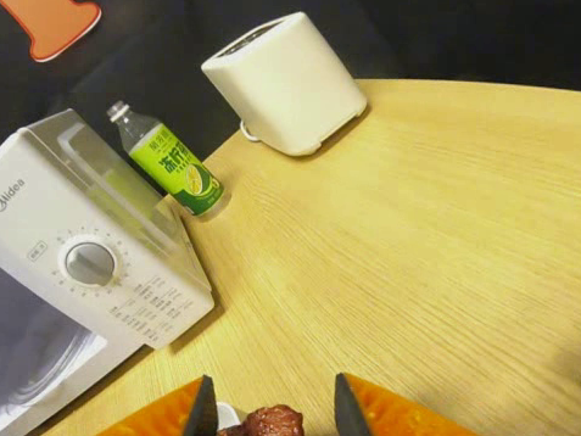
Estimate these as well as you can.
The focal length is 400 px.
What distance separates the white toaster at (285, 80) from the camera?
The camera is 41 centimeters from the white toaster at (285, 80).

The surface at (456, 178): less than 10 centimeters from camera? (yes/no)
no

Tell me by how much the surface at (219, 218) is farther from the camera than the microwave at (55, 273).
Something like 24 centimeters.

